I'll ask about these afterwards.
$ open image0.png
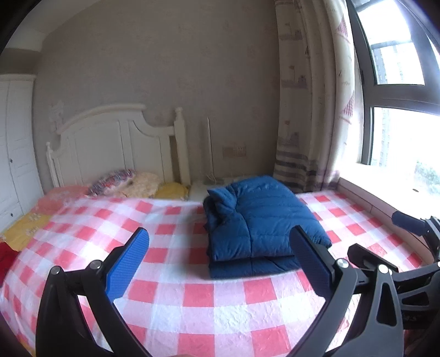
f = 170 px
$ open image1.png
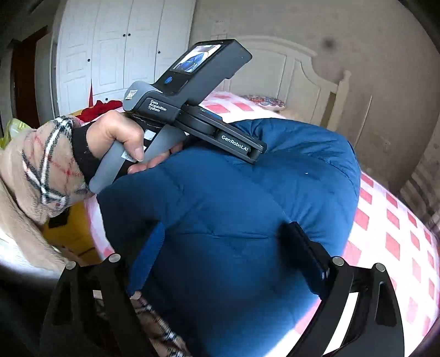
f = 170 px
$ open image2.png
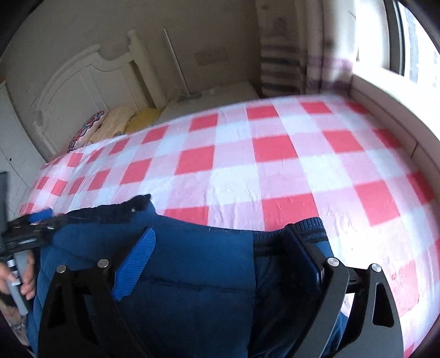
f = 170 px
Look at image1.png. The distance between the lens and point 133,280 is 6.2 cm.
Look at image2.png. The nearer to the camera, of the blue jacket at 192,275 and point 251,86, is the blue jacket at 192,275.
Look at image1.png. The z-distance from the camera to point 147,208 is 11.4 cm.
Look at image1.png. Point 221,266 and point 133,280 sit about 5.1 cm from each other.
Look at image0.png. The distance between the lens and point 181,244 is 43.1 cm.
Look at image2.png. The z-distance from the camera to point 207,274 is 12.4 cm.
